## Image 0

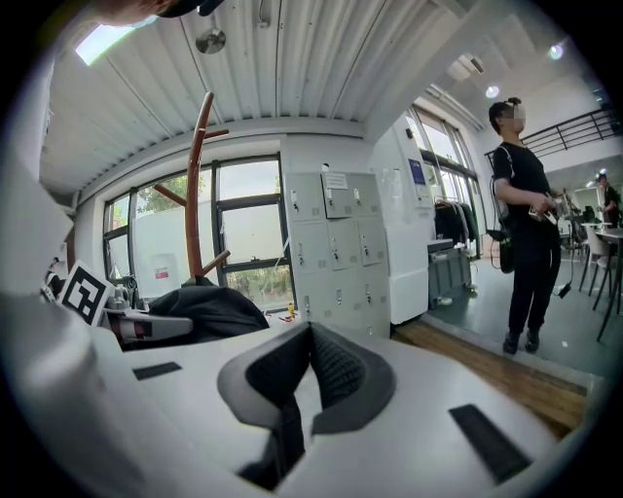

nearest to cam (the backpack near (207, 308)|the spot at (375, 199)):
the backpack near (207, 308)
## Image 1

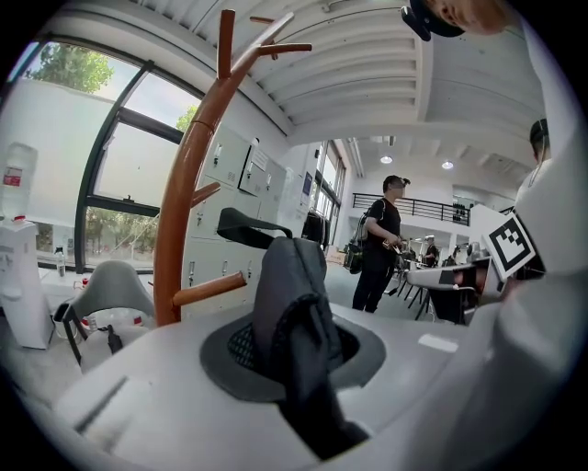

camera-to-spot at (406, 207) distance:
5.64 m
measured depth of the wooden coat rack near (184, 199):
0.12 m
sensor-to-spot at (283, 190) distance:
1.58 m
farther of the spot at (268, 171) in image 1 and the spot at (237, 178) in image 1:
the spot at (268, 171) in image 1
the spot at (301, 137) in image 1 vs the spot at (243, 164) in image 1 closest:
the spot at (243, 164) in image 1
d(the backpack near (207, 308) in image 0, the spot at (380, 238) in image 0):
1.40 m
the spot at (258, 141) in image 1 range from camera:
1.19 m
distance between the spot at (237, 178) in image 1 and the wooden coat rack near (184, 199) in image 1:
1.07 m
